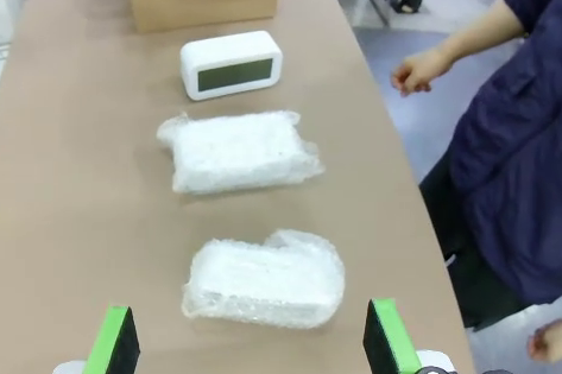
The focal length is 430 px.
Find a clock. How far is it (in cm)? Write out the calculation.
Location: (228, 64)
Endpoints: (182, 73), (281, 54)
Span in pixels = √((281 − 182)² + (73 − 54)²) = 101 px
Real span ≈ 13.8 cm
Distance from the camera = focal length × real span ÷ span in pixels = 430 × 13.8 ÷ 101 = 58.8 cm
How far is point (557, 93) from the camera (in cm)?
43.1
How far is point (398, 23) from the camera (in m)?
2.210
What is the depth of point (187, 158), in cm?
49.0
